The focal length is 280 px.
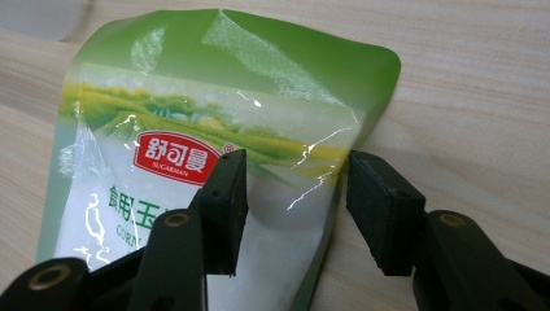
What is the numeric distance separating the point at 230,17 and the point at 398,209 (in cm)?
10.1

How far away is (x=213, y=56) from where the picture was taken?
11.9cm

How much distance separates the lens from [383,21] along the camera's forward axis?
112mm

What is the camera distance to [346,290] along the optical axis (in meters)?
0.114

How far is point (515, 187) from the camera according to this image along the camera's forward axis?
0.313 feet

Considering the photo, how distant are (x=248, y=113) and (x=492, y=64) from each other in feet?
0.292

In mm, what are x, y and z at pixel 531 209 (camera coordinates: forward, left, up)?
(94, -86, -18)

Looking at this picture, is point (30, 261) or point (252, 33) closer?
point (252, 33)

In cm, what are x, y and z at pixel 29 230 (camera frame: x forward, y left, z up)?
(18.9, 16.6, -5.1)

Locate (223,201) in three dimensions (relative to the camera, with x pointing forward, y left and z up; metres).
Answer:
(0.069, 0.012, -0.011)

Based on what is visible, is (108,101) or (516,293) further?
(108,101)

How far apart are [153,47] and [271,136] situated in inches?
3.19

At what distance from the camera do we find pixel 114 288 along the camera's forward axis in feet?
0.200

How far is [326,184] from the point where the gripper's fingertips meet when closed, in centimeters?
1.9

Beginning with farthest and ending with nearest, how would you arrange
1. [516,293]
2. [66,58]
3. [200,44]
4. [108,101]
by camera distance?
[66,58], [108,101], [200,44], [516,293]

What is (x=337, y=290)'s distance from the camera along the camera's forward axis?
0.116m

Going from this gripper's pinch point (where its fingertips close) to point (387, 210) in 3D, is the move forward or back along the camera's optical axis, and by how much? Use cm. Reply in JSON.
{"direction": "back", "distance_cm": 4.3}

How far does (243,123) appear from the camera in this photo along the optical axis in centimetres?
11.0

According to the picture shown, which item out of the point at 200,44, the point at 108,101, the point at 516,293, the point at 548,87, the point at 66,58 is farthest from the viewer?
the point at 66,58

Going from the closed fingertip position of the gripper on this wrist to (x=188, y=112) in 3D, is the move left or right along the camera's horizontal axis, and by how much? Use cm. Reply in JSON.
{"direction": "left", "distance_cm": 4.6}

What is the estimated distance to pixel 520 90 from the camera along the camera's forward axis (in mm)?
96

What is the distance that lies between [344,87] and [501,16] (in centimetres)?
6.1

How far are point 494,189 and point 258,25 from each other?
0.106 meters

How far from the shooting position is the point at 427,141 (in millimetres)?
105

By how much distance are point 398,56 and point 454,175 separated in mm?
50

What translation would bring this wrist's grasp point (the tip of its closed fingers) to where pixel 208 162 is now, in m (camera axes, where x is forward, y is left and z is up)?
(0.003, 0.036, 0.004)

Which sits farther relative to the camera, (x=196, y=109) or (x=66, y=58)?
(x=66, y=58)
